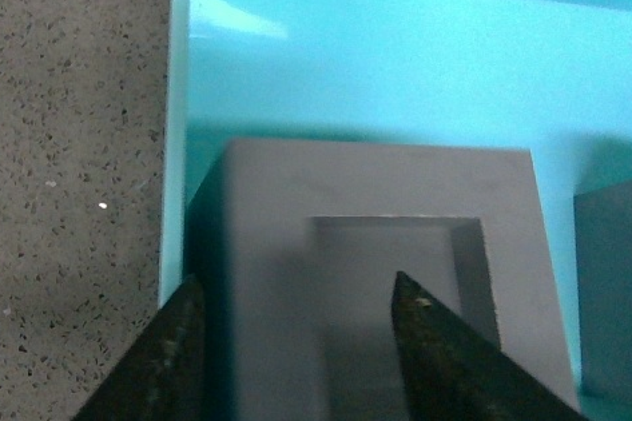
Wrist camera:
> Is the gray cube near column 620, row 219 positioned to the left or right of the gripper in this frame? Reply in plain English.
With respect to the fingers, the gray cube near column 620, row 219 is located on the right.
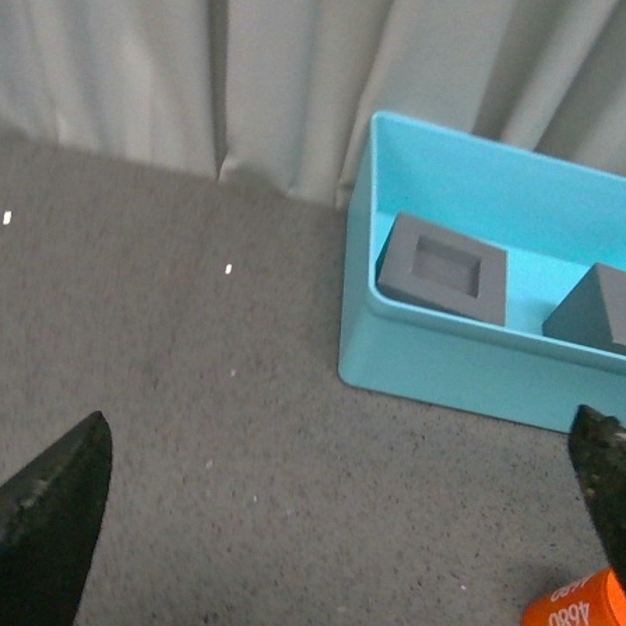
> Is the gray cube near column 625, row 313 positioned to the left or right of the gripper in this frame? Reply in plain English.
With respect to the fingers, the gray cube near column 625, row 313 is located on the right.
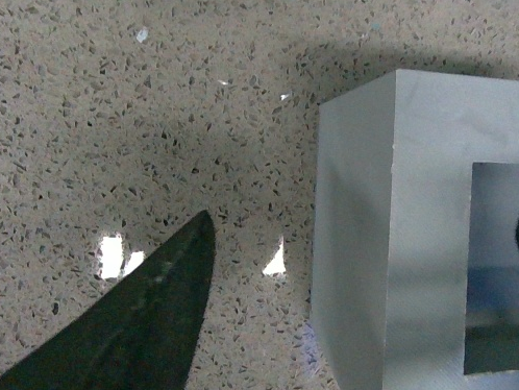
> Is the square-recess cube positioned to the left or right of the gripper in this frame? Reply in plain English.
With respect to the fingers, the square-recess cube is located on the right.
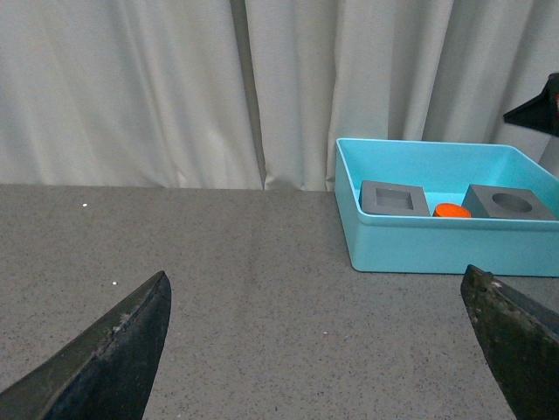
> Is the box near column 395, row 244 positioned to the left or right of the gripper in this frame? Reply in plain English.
With respect to the fingers, the box near column 395, row 244 is located on the right.
